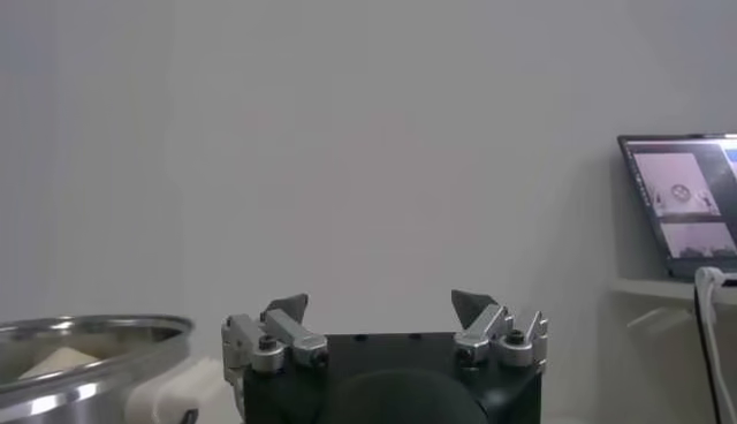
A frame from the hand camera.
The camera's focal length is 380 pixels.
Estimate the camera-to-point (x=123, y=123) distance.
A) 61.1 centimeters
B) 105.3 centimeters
A

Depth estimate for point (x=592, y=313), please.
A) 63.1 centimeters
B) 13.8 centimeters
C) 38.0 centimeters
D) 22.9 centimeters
A

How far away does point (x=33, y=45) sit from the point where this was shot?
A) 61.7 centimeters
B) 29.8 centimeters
A

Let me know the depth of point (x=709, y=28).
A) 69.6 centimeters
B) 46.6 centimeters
A

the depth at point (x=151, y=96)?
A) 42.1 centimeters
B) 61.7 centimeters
B

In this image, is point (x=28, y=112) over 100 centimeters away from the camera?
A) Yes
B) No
B

